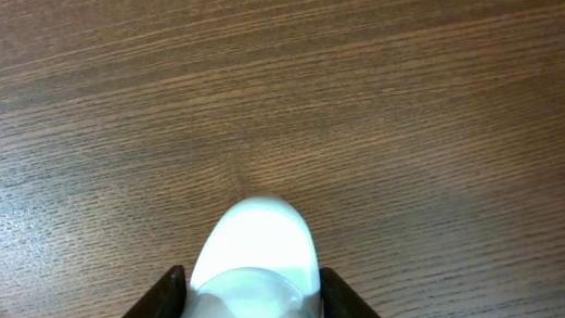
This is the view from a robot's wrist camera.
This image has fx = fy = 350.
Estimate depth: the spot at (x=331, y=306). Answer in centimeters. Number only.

7.5

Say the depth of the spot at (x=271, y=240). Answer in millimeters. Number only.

91

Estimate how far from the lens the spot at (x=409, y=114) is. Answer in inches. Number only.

7.3

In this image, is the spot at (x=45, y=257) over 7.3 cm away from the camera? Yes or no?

Yes

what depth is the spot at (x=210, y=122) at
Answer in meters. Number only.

0.181

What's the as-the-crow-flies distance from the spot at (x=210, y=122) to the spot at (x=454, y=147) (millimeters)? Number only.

126

